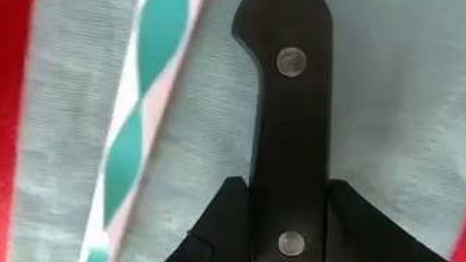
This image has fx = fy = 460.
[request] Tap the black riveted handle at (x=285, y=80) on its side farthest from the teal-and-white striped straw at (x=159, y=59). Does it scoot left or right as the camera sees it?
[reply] left
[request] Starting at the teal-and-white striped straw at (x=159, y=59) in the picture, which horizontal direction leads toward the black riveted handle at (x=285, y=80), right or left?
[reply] right
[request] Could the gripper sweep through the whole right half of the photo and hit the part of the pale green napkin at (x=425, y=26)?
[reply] yes
